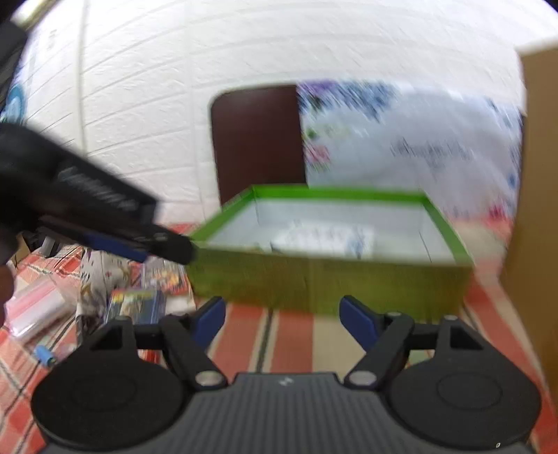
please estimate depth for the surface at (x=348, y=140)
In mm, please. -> 408 mm
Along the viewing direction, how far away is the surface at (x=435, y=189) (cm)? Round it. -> 42 cm
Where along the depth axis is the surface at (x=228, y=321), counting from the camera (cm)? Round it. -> 25 cm
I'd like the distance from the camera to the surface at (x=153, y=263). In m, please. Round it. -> 0.32 m
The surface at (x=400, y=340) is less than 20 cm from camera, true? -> yes
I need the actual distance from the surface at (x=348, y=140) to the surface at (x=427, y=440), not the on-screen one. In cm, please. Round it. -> 44 cm
